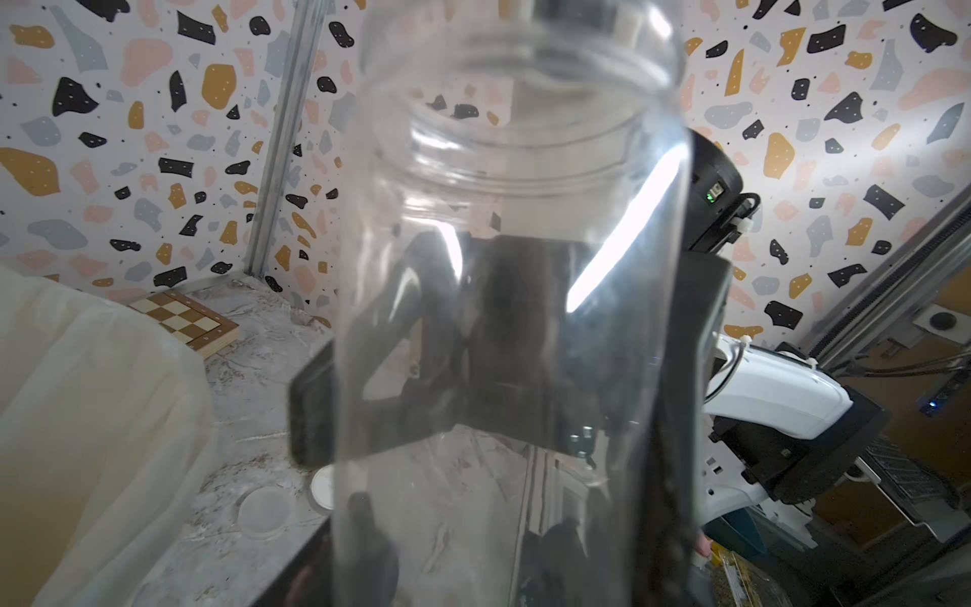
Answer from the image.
Input: Estimate the left/right move needed to align the gripper with the white bag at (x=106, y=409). Give it in cm. Reply in plain English.
Output: 19.1 centimetres to the left to line up with the white bag.
Input: Would the white bag remain out ahead of the end effector after it moves 20 centimetres forward? Answer yes or no.
Output: No.
